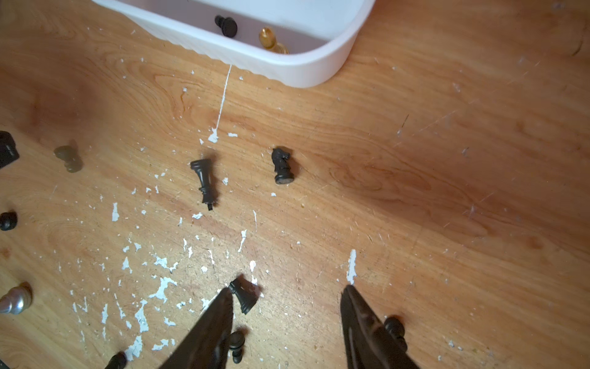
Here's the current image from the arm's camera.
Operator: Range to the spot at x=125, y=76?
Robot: 9.2 in.
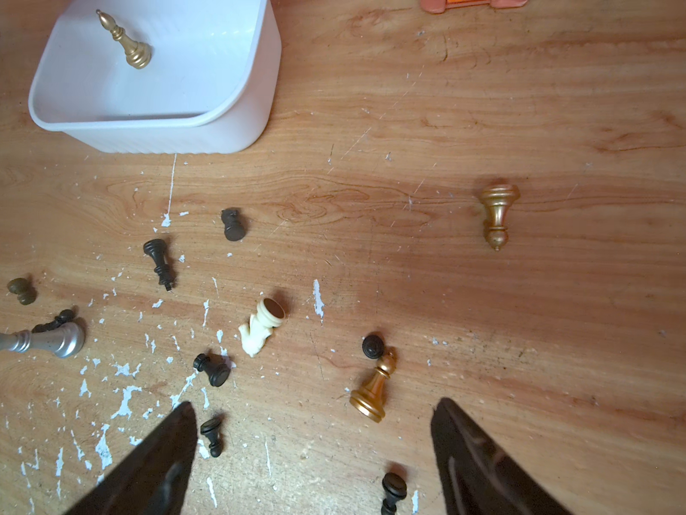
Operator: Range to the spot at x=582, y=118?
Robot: 9.3 in.
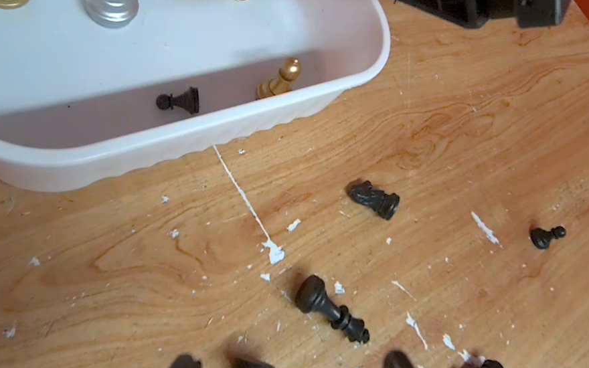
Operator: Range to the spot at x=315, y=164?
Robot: 11.7 in.
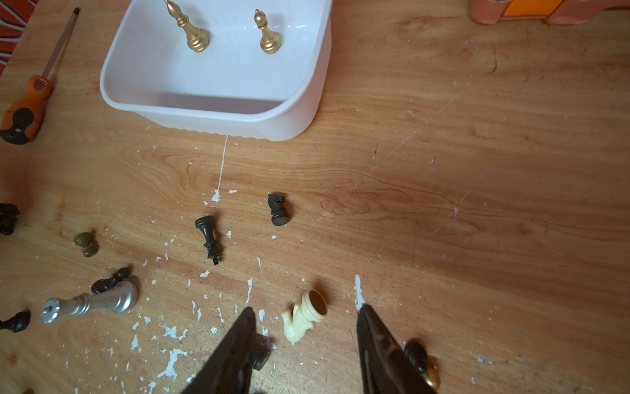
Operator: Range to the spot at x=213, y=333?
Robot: 8.4 in.
